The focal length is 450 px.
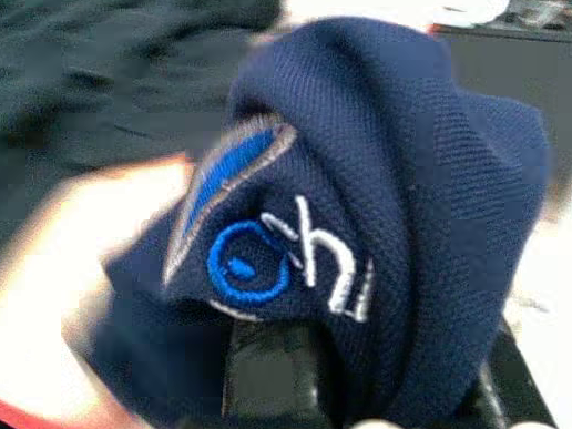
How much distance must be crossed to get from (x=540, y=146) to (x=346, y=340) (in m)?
0.038

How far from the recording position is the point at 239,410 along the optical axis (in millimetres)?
61

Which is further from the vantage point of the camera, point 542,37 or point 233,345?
point 542,37

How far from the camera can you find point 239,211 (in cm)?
6.3

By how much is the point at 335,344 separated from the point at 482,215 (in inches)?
1.01

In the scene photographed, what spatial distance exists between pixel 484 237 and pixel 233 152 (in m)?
0.037

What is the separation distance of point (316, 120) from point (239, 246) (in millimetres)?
20

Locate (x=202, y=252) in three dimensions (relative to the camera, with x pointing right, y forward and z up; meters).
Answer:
(-0.012, 0.063, -0.005)

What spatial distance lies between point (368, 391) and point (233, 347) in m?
0.019

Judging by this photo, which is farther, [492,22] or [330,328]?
[492,22]

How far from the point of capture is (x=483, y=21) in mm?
912

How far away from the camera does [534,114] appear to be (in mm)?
66

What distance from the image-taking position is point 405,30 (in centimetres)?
6.2

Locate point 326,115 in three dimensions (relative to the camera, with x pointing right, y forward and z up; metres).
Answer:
(0.005, 0.059, 0.013)

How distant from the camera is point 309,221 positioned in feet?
0.189

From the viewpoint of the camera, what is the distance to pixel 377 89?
2.28 inches

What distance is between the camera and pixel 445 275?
5.5 cm

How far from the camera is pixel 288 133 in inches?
2.45

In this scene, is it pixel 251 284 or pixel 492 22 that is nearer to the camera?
pixel 251 284

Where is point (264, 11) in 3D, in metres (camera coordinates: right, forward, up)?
(-0.018, 0.371, 0.173)

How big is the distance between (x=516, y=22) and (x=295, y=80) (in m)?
1.063
